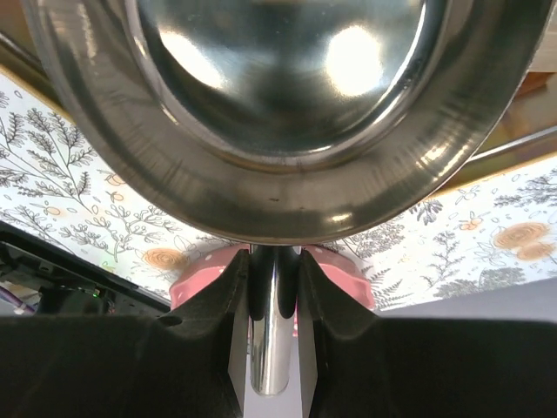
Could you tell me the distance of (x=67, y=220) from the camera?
10.05 inches

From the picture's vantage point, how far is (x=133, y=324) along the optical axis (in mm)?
42

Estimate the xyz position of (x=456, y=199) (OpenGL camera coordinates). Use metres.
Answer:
(0.126, 0.009, -0.241)

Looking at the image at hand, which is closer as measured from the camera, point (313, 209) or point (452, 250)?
point (313, 209)

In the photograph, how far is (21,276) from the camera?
1.055ft

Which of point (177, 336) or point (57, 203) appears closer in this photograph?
point (177, 336)

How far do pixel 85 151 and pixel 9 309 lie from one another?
12.35 inches

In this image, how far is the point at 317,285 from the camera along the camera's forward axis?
0.330 ft

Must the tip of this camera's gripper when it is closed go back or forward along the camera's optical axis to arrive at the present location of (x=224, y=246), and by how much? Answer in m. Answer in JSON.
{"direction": "forward", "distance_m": 0.137}

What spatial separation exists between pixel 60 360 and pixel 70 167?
0.693 ft

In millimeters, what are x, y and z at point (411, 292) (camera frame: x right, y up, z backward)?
(145, -87, -373)

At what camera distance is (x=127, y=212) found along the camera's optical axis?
0.248m

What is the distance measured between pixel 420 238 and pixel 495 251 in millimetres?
79

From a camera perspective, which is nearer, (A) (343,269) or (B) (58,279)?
(A) (343,269)

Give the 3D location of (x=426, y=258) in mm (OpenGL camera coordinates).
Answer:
(134, -41, -311)

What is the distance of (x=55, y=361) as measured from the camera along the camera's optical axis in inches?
1.28

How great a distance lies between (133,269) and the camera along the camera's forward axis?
32.0 cm

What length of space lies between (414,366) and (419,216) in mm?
234

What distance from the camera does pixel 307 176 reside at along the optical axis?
11.8cm

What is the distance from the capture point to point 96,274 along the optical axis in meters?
0.332

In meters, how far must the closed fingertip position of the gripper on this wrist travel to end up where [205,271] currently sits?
0.136

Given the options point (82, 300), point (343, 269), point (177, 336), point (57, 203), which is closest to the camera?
point (177, 336)

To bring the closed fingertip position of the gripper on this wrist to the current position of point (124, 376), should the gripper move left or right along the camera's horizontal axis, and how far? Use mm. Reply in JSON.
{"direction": "left", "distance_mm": 17}

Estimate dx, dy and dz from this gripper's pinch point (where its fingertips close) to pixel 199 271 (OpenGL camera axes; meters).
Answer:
(-0.061, -0.027, -0.123)

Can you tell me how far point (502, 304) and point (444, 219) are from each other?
0.213 meters

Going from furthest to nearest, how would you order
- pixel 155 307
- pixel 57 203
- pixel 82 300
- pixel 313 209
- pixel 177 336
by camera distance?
pixel 82 300 → pixel 57 203 → pixel 313 209 → pixel 155 307 → pixel 177 336

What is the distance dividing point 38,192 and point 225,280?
0.634ft
